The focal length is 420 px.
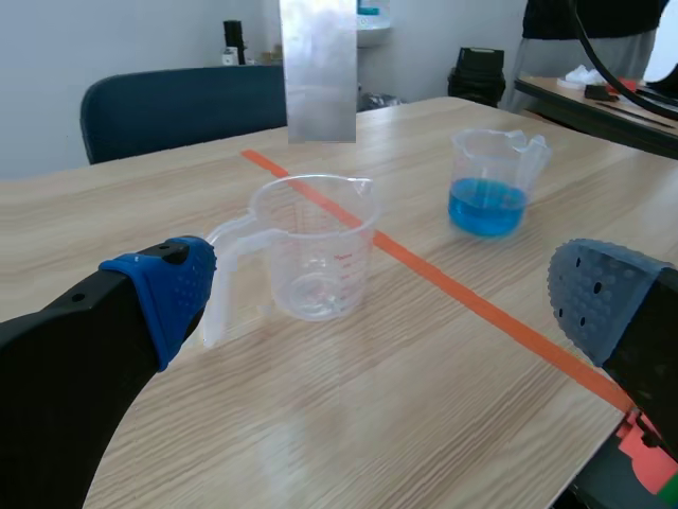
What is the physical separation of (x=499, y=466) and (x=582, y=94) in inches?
38.33

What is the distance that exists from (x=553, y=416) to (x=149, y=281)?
0.260 meters

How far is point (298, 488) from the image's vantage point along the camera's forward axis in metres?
0.218

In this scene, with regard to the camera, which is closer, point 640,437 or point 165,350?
point 165,350

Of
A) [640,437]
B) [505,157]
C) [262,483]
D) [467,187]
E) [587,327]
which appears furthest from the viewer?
[505,157]

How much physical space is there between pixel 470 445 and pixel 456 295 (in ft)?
0.452

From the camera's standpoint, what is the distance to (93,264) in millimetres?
370

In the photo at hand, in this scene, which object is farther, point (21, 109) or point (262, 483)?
point (21, 109)

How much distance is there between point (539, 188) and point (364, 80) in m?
2.417

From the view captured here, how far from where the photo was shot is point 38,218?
432mm

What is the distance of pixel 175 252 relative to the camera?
0.308ft

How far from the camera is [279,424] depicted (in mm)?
248

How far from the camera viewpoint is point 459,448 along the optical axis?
239 millimetres

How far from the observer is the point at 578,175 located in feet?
1.889

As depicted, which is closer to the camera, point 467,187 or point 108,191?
point 467,187

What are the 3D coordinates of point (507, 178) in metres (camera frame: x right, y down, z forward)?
(0.158, -0.080, 0.396)

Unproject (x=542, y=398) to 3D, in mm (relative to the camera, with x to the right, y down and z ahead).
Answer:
(130, 88, 268)

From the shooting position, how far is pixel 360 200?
0.316 m

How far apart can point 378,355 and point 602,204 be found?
38.6 centimetres

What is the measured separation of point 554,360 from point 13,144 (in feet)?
6.978

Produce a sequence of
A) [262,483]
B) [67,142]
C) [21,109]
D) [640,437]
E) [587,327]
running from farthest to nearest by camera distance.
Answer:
[67,142], [21,109], [640,437], [262,483], [587,327]

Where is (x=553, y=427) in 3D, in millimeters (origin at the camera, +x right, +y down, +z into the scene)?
(128, 101, 251)

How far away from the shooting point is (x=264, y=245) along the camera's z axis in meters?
0.262
